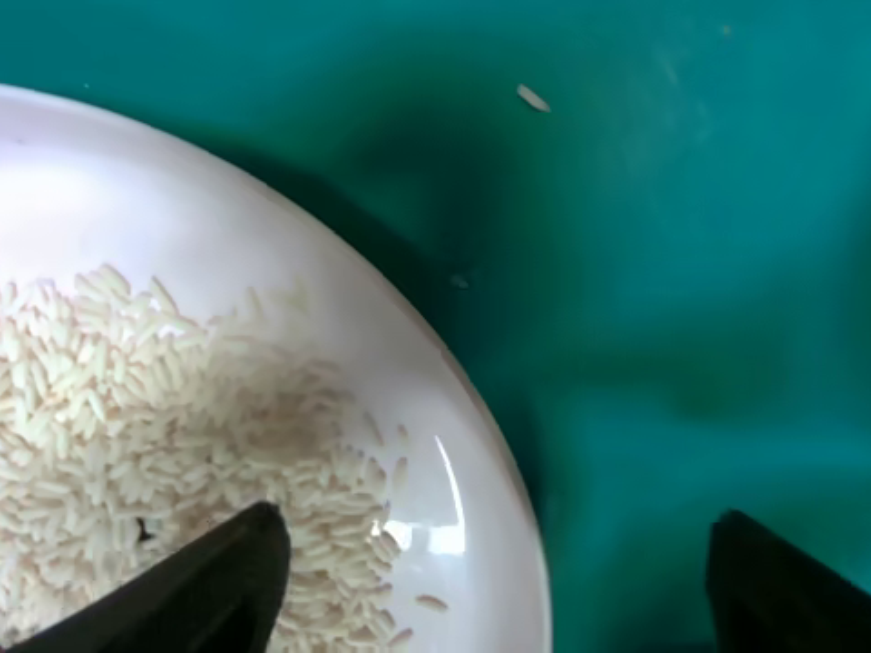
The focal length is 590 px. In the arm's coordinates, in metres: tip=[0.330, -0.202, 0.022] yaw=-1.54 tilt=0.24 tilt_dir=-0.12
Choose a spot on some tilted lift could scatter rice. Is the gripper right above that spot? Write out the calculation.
Tilted lift could scatter rice: pixel (82, 418)
Where the gripper would land: (492, 481)
Error right in the picture ≈ -0.076 m
Error up in the picture ≈ 0.013 m
Picture right, in the arm's axes = (cos(yaw), sin(yaw)) = (cos(-1.54), sin(-1.54)) = (0.031, -1.000)
Picture up, in the arm's axes = (-sin(yaw), cos(yaw)) = (1.000, 0.031)
Move = error right × picture right + error up × picture up = -0.076 × (0.031, -1.000) + 0.013 × (1.000, 0.031) = (0.011, 0.076) m
New position = tip + move = (0.330, -0.202) + (0.011, 0.076) = (0.341, -0.126) m
Distance to move = √(0.011² + 0.076²) = 0.077 m
Lined up (within 0.02 m)? 0.077 ≥ 0.02, so no
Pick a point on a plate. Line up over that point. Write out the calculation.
Plate: pixel (100, 216)
Where the gripper would land: (492, 481)
Error right in the picture ≈ -0.069 m
Error up in the picture ≈ 0.050 m
Picture right, in the arm's axes = (cos(yaw), sin(yaw)) = (cos(-1.54), sin(-1.54)) = (0.031, -1.000)
Picture up, in the arm's axes = (-sin(yaw), cos(yaw)) = (1.000, 0.031)
Move = error right × picture right + error up × picture up = -0.069 × (0.031, -1.000) + 0.050 × (1.000, 0.031) = (0.048, 0.071) m
New position = tip + move = (0.330, -0.202) + (0.048, 0.071) = (0.378, -0.131) m
Distance to move = √(0.048² + 0.071²) = 0.086 m
Lined up before the move (within 0.02 m)? 0.086 ≥ 0.02, so no
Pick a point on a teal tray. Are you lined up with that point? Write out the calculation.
Teal tray: pixel (737, 272)
Where the gripper would land: (492, 481)
Error right in the picture ≈ 0.047 m
Error up in the picture ≈ 0.041 m
Picture right, in the arm's axes = (cos(yaw), sin(yaw)) = (cos(-1.54), sin(-1.54)) = (0.031, -1.000)
Picture up, in the arm's axes = (-sin(yaw), cos(yaw)) = (1.000, 0.031)
Move = error right × picture right + error up × picture up = 0.047 × (0.031, -1.000) + 0.041 × (1.000, 0.031) = (0.042, -0.046) m
New position = tip + move = (0.330, -0.202) + (0.042, -0.046) = (0.372, -0.248) m
Distance to move = √(0.042² + (-0.046)²) = 0.062 m
Lined up (within 0.02 m)? 0.062 ≥ 0.02, so no
